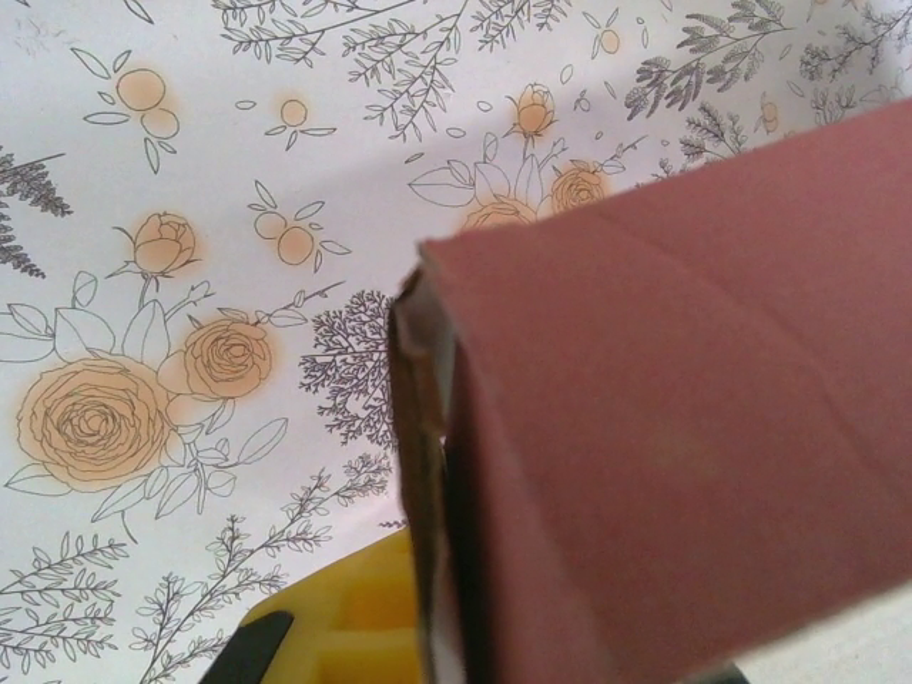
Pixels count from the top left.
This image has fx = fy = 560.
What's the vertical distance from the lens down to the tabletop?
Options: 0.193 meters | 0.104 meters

0.193 meters

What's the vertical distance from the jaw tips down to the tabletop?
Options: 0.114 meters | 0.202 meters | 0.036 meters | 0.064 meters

0.114 meters

